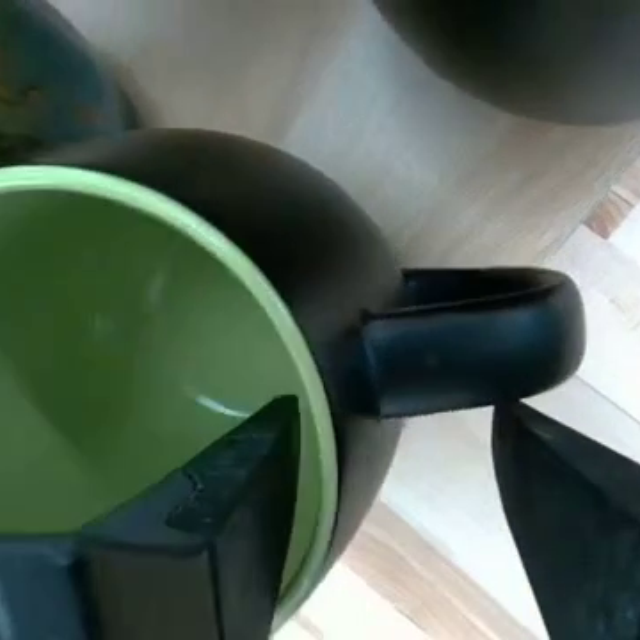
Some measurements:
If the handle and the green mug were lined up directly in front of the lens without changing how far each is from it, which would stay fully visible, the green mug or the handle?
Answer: the handle
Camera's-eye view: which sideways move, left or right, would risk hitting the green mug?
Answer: left
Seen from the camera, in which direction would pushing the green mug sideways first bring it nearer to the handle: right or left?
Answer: right
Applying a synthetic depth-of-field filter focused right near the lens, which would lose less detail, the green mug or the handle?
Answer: the handle
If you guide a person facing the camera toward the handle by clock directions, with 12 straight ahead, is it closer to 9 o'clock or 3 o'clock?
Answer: 9 o'clock
